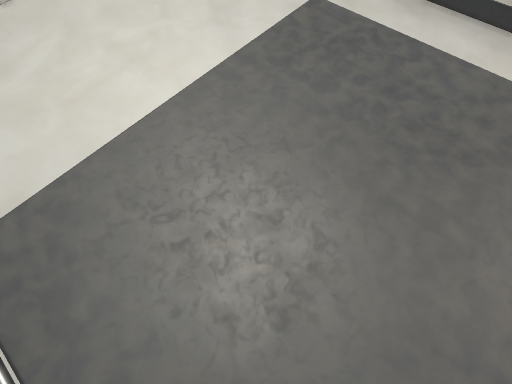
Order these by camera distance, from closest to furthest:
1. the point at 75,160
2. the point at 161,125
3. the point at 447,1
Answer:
1. the point at 161,125
2. the point at 75,160
3. the point at 447,1

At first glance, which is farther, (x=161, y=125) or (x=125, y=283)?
(x=161, y=125)

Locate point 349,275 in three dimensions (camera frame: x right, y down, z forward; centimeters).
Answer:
(15.5, 13.8, 47.8)

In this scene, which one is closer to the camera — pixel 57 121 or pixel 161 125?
pixel 161 125

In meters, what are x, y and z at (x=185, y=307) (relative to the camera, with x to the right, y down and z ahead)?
(-0.113, 0.185, 0.462)

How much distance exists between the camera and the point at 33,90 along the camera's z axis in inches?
82.35

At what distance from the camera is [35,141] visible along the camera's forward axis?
6.115ft

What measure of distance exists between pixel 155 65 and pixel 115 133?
2.198 feet

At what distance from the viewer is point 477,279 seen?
0.469 meters

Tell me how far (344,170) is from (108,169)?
1.574 ft

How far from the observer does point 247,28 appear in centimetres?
236.6

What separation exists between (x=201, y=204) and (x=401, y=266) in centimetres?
36.7

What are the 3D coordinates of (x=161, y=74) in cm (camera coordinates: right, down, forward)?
(-69.8, -86.7, 213.2)

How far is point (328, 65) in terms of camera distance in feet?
2.372

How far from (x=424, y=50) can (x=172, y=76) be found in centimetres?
179.6

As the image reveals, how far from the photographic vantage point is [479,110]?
63.8cm

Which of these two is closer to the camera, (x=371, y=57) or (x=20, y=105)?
(x=371, y=57)

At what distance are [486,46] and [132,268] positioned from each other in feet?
9.331

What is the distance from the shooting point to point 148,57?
2.229 meters

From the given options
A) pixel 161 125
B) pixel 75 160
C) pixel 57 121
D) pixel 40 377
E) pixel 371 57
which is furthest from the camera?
pixel 57 121

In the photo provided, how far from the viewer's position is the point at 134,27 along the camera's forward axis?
2419mm

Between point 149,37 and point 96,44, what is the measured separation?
1.393ft

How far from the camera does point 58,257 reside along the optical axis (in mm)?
508
